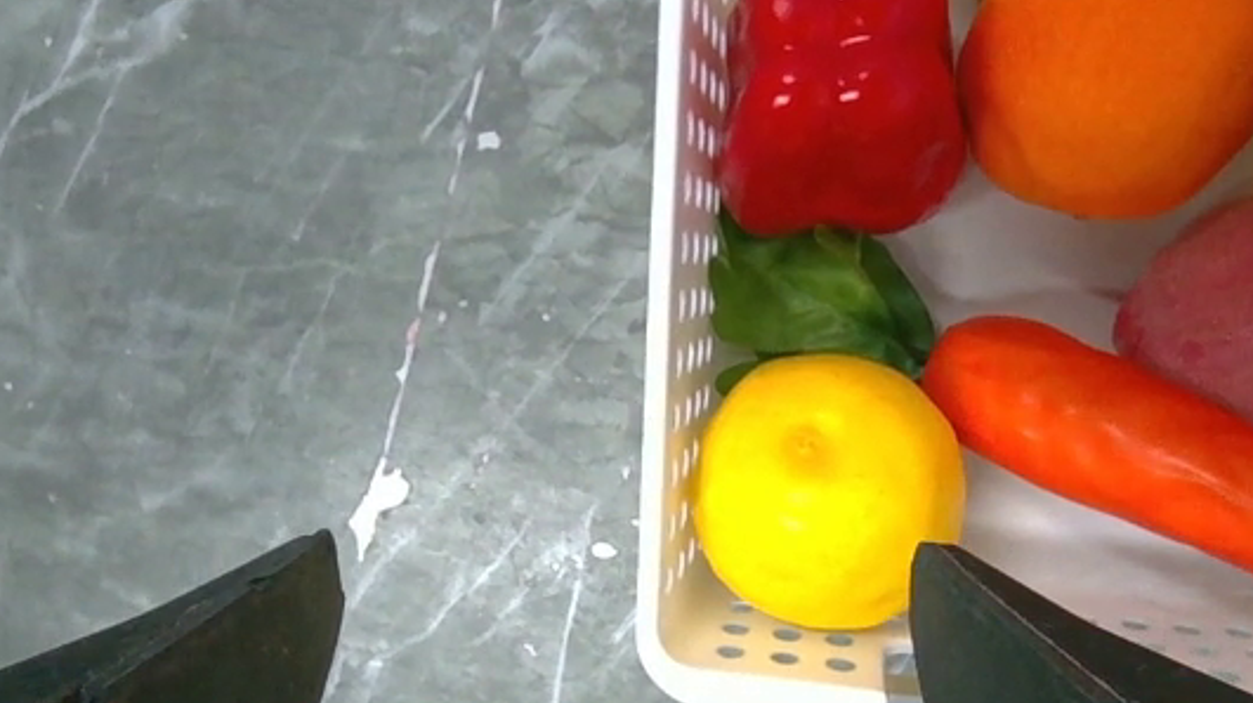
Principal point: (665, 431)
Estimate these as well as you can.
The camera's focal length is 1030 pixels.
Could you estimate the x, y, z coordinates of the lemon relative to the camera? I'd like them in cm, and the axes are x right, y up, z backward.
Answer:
[4.0, -1.4, -25.7]
